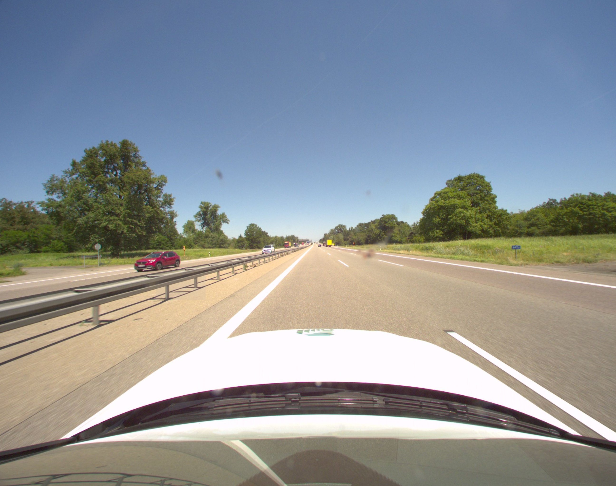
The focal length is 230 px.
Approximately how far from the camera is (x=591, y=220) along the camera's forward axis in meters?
70.6

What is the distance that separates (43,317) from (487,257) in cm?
2291

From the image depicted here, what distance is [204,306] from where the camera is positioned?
5761mm

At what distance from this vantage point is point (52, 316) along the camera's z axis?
11.8 feet

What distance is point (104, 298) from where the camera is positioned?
4.51m

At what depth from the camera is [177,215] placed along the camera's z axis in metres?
50.4

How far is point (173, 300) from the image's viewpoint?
21.6 feet

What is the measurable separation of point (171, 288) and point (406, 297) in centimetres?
824

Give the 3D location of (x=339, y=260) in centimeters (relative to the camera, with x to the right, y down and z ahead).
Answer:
(250, 170, 2080)

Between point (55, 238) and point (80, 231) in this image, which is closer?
point (80, 231)

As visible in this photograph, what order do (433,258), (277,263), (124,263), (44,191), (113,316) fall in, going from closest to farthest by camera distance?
(113,316)
(277,263)
(433,258)
(124,263)
(44,191)

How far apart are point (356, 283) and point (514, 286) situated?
534 centimetres

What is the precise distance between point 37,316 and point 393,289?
8.00m

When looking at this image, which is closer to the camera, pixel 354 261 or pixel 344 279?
pixel 344 279

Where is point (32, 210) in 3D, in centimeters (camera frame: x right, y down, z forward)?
(-9588, -1059, 7912)

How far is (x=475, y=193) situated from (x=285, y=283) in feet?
195

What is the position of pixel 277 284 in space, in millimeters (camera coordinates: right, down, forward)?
(-1339, 1621, 8852)

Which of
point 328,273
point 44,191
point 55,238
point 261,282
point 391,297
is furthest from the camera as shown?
point 55,238

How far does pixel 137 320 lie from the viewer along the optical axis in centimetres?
486

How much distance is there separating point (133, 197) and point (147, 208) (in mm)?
2869

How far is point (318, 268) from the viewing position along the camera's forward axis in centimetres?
1467

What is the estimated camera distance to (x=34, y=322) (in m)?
3.32

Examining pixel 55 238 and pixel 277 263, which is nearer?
pixel 277 263
